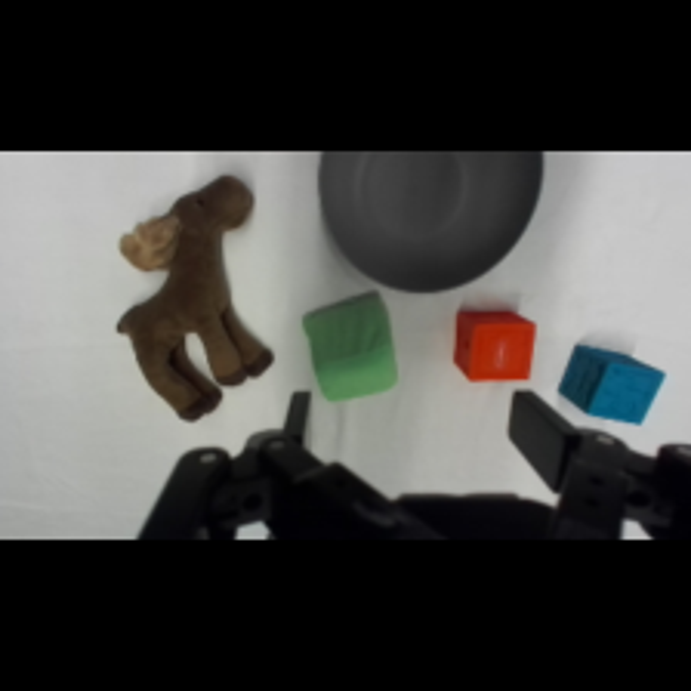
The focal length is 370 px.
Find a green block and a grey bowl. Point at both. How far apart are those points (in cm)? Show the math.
Green block: pixel (353, 347), depth ≈ 35.0 cm
Grey bowl: pixel (433, 217), depth ≈ 34.6 cm
Gap across the image ≈ 14.2 cm
Depth gap = 35.0 − 34.6 = 0.4 cm
Total distance = √(gap across the image² + depth gap²) = √(14.2² + 0.4²) = 14.2 cm
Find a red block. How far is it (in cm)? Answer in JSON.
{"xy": [495, 343], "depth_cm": 33.6}
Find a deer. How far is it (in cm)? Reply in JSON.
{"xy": [189, 297], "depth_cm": 32.8}
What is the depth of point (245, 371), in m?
0.368
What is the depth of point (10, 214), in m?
0.354
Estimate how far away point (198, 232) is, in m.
0.317
